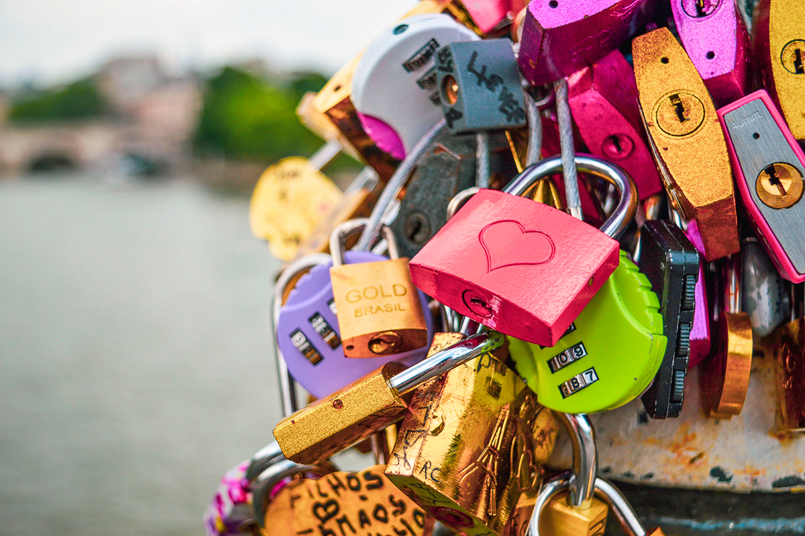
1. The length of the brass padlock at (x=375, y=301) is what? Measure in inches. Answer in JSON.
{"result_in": 1.4}
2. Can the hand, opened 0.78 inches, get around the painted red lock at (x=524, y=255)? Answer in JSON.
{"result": false}
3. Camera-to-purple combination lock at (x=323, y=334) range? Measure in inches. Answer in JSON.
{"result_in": 9.8}
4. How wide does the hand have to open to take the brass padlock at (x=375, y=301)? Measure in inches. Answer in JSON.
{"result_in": 0.8}
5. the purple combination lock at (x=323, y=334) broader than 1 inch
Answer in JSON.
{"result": true}
